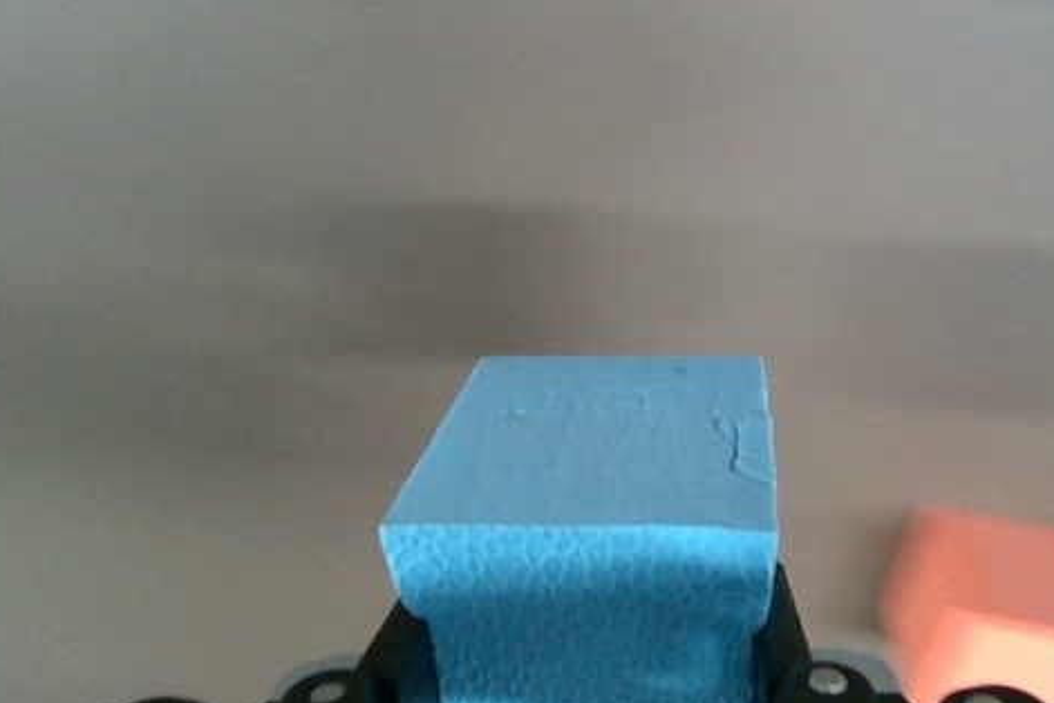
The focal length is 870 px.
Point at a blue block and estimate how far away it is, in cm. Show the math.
Pixel: (578, 531)
Edges: (399, 588), (770, 588)
Span in pixels = 770 − 399 = 371 px
Physical span ≈ 5.8 cm
Distance = focal length × physical span / span in pixels = 870 × 5.8 / 371 = 13.6 cm
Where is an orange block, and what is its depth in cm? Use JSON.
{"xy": [1012, 603], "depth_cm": 31.3}
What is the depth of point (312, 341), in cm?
34.6
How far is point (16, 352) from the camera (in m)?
0.36
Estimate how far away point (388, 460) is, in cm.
36.9
